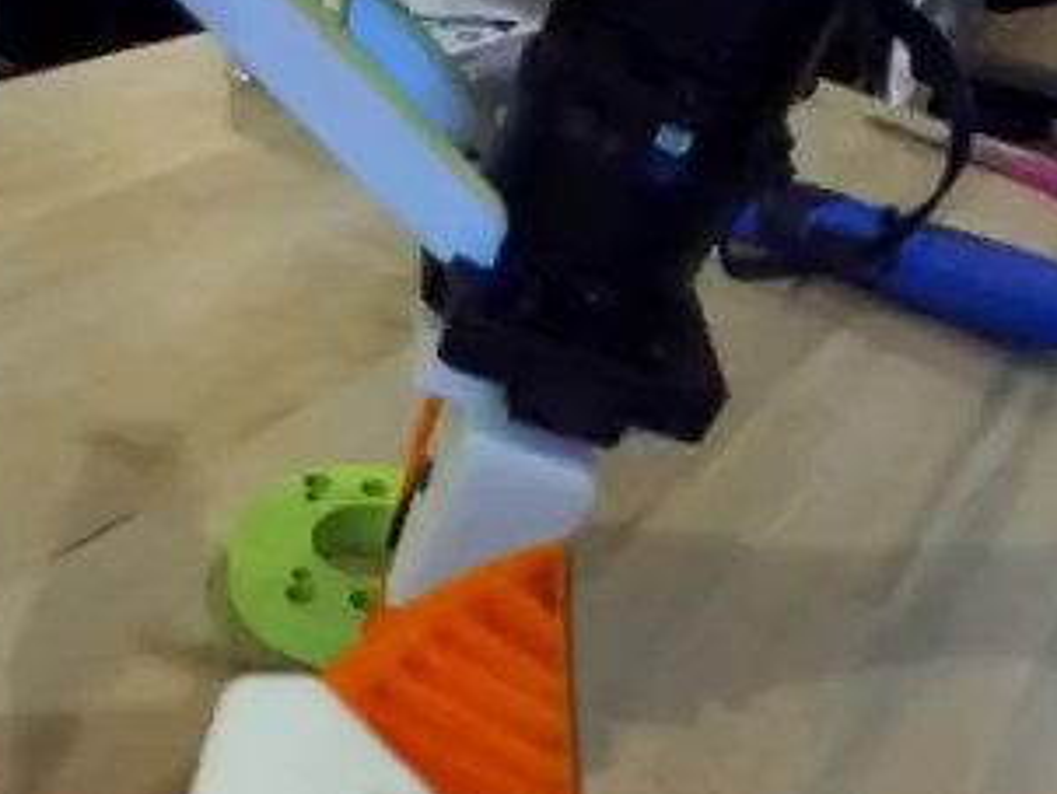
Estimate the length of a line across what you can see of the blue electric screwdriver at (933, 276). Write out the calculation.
Physical size ≈ 4.3 cm
Edge pixels: (924, 313), (947, 229)
Size in the image = √((947 − 924)² + (313 − 229)²) = 87 px
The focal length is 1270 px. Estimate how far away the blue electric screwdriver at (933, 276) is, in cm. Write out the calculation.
Depth = focal length × physical size ÷ size in the image = 1270 × 4.3 ÷ 87 = 62.8 cm
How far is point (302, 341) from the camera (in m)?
0.54
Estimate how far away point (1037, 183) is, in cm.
85.2
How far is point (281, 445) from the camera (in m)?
0.48
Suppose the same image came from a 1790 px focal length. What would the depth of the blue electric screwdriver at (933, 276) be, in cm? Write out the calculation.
Depth = focal length × physical size ÷ size in the image = 1790 × 4.3 ÷ 87 = 88.5 cm
